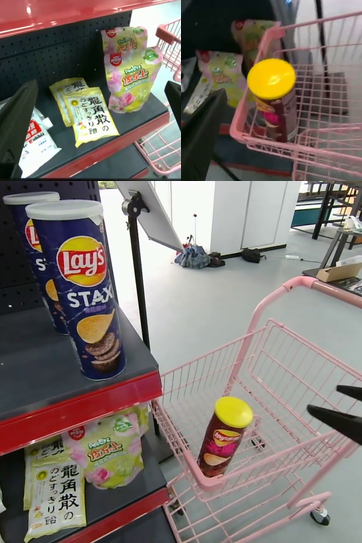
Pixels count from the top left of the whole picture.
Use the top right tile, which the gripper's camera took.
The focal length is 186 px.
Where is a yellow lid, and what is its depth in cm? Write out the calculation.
Position in the image: (271, 77)
Opposite edges: (248, 79), (295, 79)
Size in pixels = 295 - 248 = 47 px
Real size ≈ 7.1 cm
Depth = focal length * real size / size in pixels = 186 * 7.1 / 47 = 28.1 cm
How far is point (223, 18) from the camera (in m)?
0.629
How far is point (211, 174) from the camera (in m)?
1.096
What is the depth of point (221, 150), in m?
1.044
